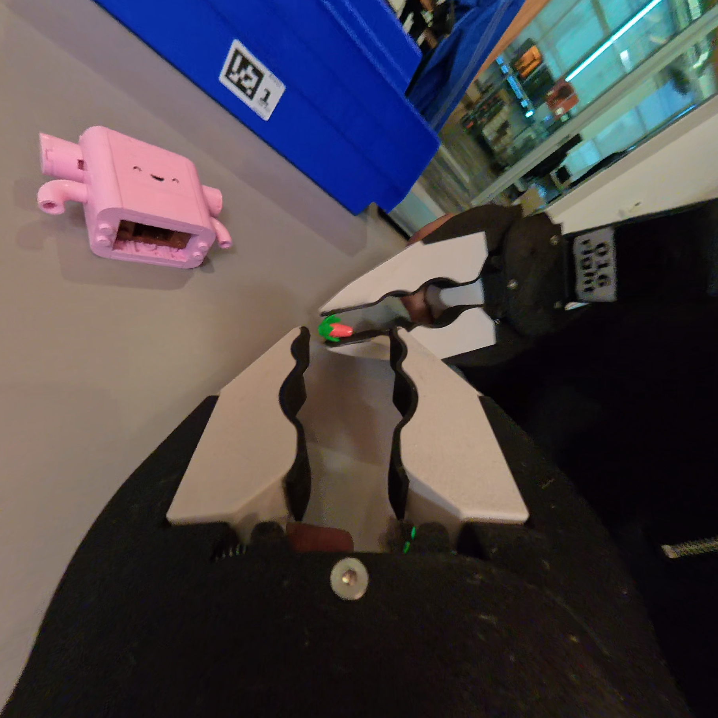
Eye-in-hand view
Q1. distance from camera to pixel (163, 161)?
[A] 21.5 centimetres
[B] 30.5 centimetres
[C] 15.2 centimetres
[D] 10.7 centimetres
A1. C

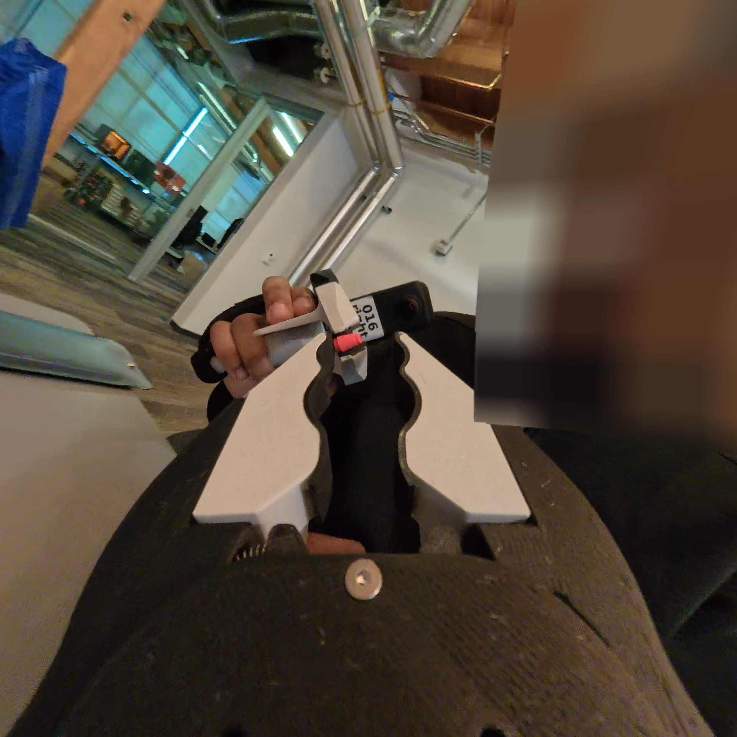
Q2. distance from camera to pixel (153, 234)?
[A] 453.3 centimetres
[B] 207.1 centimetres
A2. A

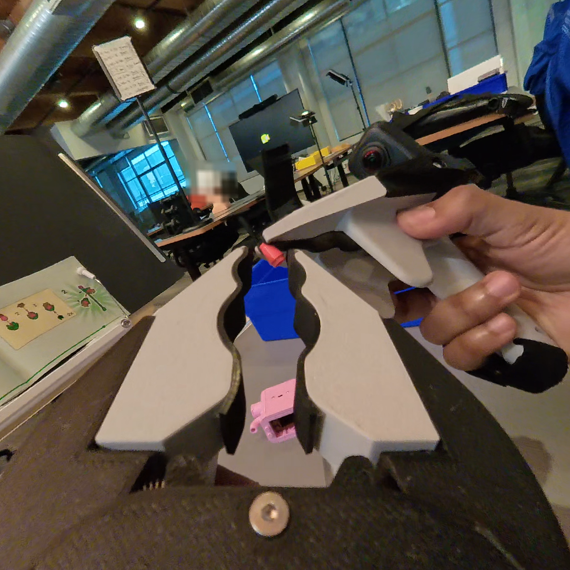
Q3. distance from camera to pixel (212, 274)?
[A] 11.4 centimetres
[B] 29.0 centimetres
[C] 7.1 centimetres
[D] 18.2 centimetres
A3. A

